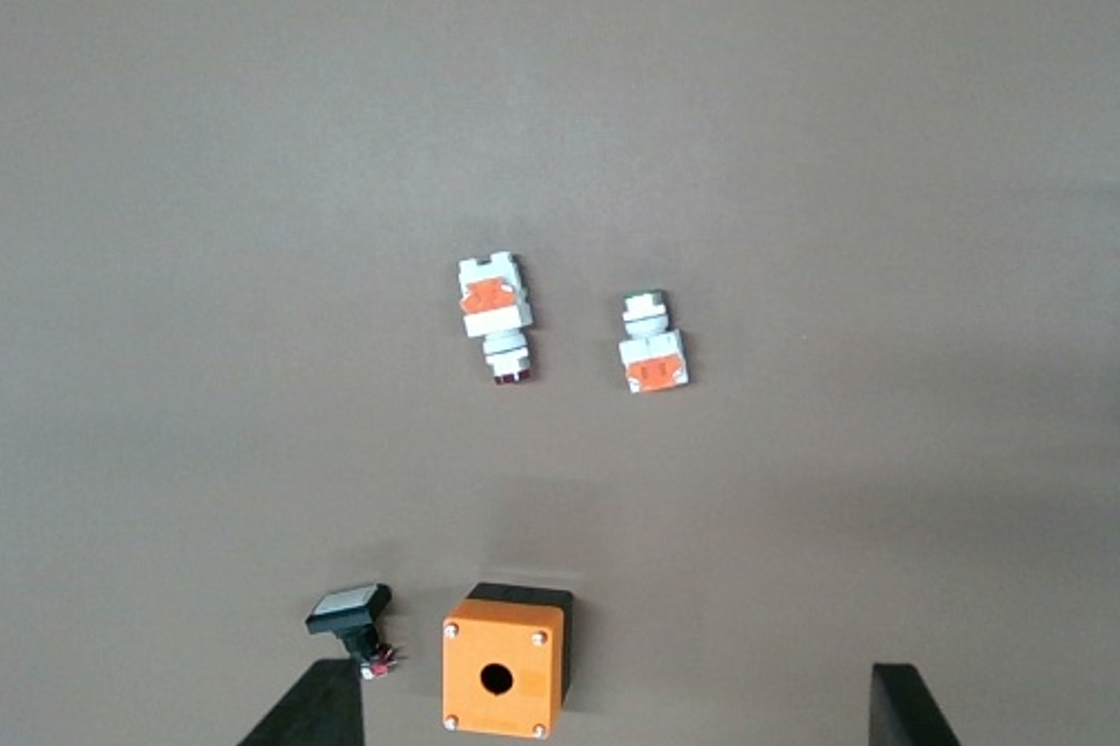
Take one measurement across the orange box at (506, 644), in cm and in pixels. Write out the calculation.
True size ≈ 9.7 cm
Endpoints: (502, 734), (509, 585)
Size in the image = √((509 − 502)² + (734 − 585)²) = 149 px
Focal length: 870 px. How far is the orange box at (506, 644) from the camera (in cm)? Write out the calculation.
Distance = focal length × true size / size in the image = 870 × 9.7 / 149 = 56.6 cm
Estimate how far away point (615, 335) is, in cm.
57.7
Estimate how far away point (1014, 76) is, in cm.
52.8
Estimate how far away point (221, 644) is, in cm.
64.0
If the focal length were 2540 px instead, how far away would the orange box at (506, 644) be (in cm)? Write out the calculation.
Distance = focal length × true size / size in the image = 2540 × 9.7 / 149 = 165.4 cm
